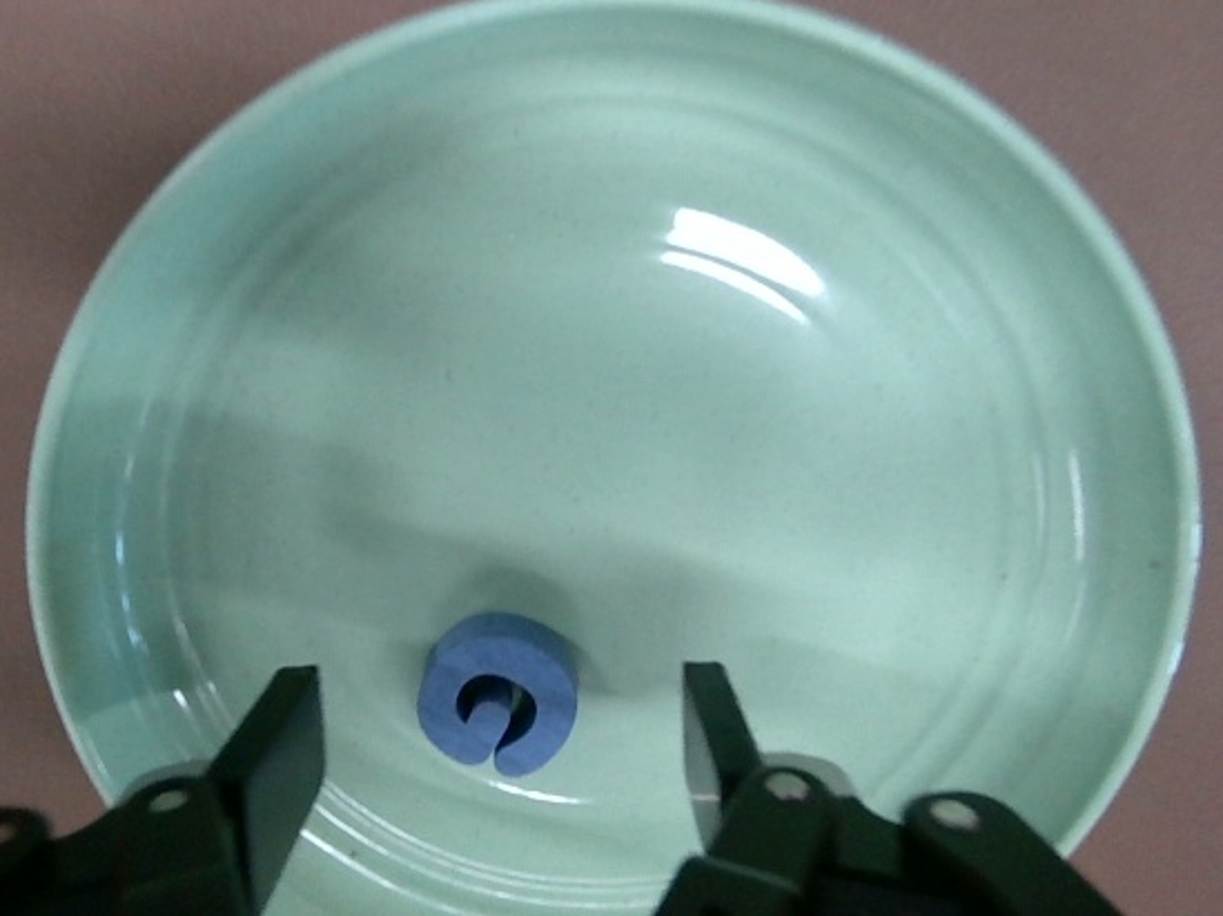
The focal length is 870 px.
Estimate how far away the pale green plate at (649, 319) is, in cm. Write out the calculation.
Actual span ≈ 18.8 cm
Edges: (34, 459), (1188, 437)
Apparent span = √((1188 - 34)² + (459 - 437)²) = 1154 px
Depth = focal length · actual span / apparent span = 870 · 18.8 / 1154 = 14.2 cm
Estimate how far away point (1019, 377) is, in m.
0.151
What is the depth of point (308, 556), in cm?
16.4
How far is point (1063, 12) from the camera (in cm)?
14.6
